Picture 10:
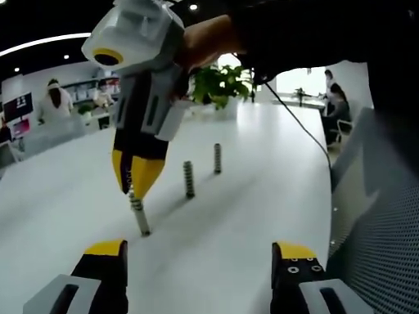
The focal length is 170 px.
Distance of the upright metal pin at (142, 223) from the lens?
The upright metal pin at (142, 223) appears at a camera distance of 18.6 centimeters.
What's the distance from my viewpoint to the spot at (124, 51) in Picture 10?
Looking through the camera, the spot at (124, 51) in Picture 10 is about 10.2 centimeters away.
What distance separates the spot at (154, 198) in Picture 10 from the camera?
From where the picture was taken, the spot at (154, 198) in Picture 10 is about 27.0 centimeters away.
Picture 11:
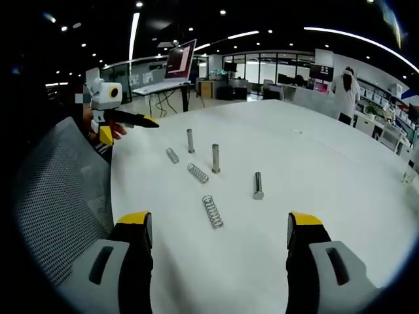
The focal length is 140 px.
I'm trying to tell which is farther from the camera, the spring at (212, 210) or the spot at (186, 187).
In this photo, of the spring at (212, 210) and the spot at (186, 187), the more distant one is the spot at (186, 187).
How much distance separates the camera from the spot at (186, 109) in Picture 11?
The distance from the camera to the spot at (186, 109) in Picture 11 comes out to 93.6 centimeters.
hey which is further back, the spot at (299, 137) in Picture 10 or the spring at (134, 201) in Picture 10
Given the spot at (299, 137) in Picture 10 and the spring at (134, 201) in Picture 10, the farther one from the lens is the spot at (299, 137) in Picture 10.
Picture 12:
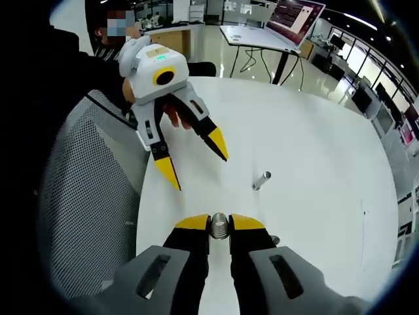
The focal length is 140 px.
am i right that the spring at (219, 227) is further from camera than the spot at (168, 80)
No
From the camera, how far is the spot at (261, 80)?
The camera is separated from the spot at (261, 80) by 168.2 centimeters.
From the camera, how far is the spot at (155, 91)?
From the lens, the spot at (155, 91) is about 14.8 centimeters away.
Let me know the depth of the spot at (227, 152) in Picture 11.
The camera is separated from the spot at (227, 152) in Picture 11 by 33.5 centimeters.
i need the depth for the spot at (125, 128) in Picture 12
The photo places the spot at (125, 128) in Picture 12 at a depth of 23.1 centimeters.
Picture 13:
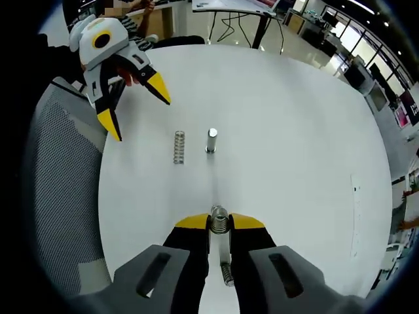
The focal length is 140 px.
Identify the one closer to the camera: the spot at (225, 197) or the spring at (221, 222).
Between the spot at (225, 197) and the spring at (221, 222), the one closer to the camera is the spring at (221, 222).
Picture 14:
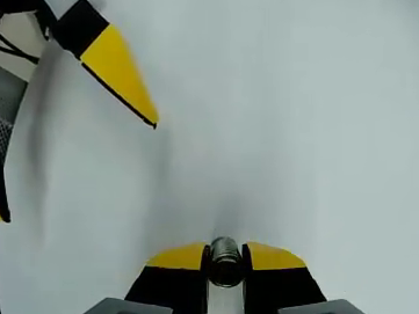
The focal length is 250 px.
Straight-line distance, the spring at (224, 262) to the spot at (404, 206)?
The straight-line distance between the spring at (224, 262) and the spot at (404, 206) is 15.0 centimeters.
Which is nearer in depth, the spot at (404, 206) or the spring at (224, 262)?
In this photo, of the spot at (404, 206) and the spring at (224, 262), the one closer to the camera is the spring at (224, 262).
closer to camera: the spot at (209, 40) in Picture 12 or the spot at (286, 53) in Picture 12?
Between the spot at (209, 40) in Picture 12 and the spot at (286, 53) in Picture 12, the one more in the foreground is the spot at (286, 53) in Picture 12.
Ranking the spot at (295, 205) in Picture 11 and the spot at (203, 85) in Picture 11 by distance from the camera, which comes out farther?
For the spot at (295, 205) in Picture 11 versus the spot at (203, 85) in Picture 11, the deeper object is the spot at (203, 85) in Picture 11.
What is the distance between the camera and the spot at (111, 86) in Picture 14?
Along the camera's viewing axis, the spot at (111, 86) in Picture 14 is 10.2 centimeters out.
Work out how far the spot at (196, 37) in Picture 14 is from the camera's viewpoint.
The distance from the camera to the spot at (196, 37) in Picture 14 comes out to 18.3 centimeters.
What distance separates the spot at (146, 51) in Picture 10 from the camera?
The spot at (146, 51) in Picture 10 has a depth from the camera of 10.8 centimeters.
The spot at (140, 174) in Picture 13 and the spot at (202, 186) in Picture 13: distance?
The spot at (202, 186) in Picture 13 lies at a distance from the spot at (140, 174) in Picture 13 of about 10.2 centimeters.
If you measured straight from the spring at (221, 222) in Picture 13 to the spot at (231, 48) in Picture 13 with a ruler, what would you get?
The real-world distance between the spring at (221, 222) in Picture 13 and the spot at (231, 48) in Picture 13 is approximately 47.2 centimeters.
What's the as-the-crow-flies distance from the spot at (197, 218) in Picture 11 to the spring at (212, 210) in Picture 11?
Measured point to point, the spot at (197, 218) in Picture 11 and the spring at (212, 210) in Picture 11 are 2.4 centimeters apart.
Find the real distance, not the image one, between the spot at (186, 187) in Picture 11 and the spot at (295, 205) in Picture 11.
The spot at (295, 205) in Picture 11 lies at a distance from the spot at (186, 187) in Picture 11 of about 18.7 centimeters.
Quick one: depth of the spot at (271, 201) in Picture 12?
The photo places the spot at (271, 201) in Picture 12 at a depth of 22.9 centimeters.
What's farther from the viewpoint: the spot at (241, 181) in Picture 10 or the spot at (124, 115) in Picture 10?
Between the spot at (241, 181) in Picture 10 and the spot at (124, 115) in Picture 10, the one lying at greater depth is the spot at (241, 181) in Picture 10.
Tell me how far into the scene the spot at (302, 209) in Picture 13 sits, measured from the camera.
In camera coordinates, the spot at (302, 209) in Picture 13 has a depth of 19.5 centimeters.
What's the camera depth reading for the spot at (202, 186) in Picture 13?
The estimated depth of the spot at (202, 186) in Picture 13 from the camera is 20.0 centimeters.
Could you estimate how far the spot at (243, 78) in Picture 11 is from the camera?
From the lens, the spot at (243, 78) in Picture 11 is about 487.2 centimeters away.
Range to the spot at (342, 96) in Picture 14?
Along the camera's viewing axis, the spot at (342, 96) in Picture 14 is 16.8 centimeters out.
